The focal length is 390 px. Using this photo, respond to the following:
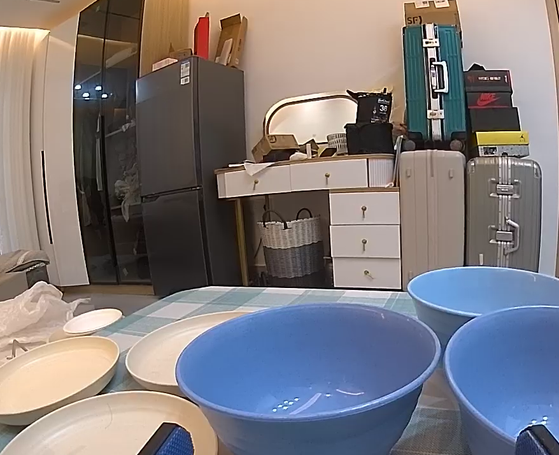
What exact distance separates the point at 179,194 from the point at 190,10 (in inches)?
64.49

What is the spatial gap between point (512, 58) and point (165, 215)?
7.949 feet

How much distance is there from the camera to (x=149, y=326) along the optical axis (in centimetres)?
62.9

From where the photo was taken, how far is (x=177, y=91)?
2.40 meters

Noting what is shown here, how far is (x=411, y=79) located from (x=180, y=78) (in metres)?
1.41

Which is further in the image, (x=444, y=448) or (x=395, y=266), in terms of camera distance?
(x=395, y=266)

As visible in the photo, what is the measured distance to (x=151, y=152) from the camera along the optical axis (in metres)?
2.57

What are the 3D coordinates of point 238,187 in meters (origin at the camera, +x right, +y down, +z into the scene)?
(-0.250, -0.248, 2.355)

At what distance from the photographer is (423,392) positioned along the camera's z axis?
0.33 metres

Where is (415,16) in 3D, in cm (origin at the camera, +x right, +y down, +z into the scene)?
(71.6, -130.8, 200.3)

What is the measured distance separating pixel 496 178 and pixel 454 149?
0.27 metres

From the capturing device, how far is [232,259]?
2.61 metres

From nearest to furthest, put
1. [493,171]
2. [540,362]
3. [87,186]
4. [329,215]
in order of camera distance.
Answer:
[540,362] → [493,171] → [329,215] → [87,186]

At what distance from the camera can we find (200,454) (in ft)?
0.83

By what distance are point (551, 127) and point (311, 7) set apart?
175.4 cm

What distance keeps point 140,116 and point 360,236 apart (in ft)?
5.72

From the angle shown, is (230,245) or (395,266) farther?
(230,245)

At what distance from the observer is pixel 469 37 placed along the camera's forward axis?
2.04m

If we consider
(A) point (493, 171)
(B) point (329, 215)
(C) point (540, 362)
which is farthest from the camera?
(B) point (329, 215)

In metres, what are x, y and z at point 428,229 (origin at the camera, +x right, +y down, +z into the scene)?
(0.741, -0.005, 1.874)

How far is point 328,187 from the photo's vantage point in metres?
2.10

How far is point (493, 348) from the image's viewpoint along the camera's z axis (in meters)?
0.25

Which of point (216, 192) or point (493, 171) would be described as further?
point (216, 192)
